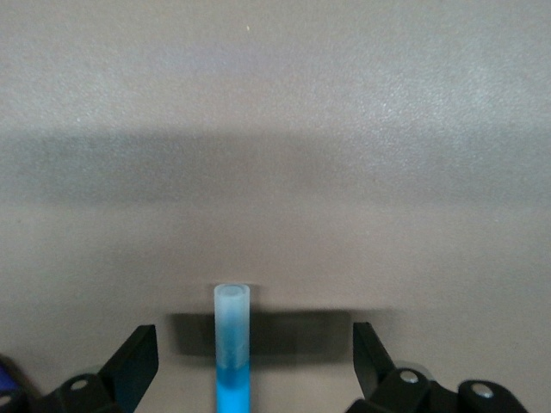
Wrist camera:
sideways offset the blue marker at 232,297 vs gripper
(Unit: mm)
Left 9 mm

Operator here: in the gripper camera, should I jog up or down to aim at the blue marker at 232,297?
Up

